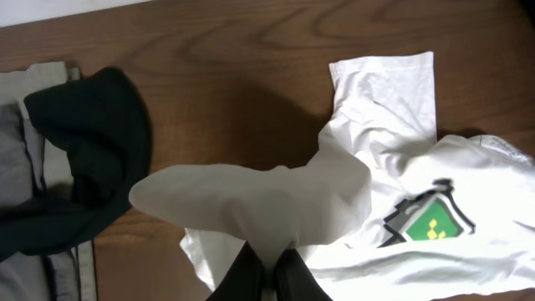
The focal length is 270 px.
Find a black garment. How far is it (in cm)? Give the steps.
Pixel: (88, 115)
Endpoints: (62, 250), (99, 71)
Size in pixels = √((99 - 62)² + (250 - 71)²) = 183 px
Physical size ≈ 23.3 cm
Distance = focal length × physical size / size in pixels = 270 × 23.3 / 183 = 34.4 cm
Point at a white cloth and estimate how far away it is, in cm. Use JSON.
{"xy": [379, 130], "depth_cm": 38.8}
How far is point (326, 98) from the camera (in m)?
0.398
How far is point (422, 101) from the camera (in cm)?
40.2
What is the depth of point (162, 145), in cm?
37.3
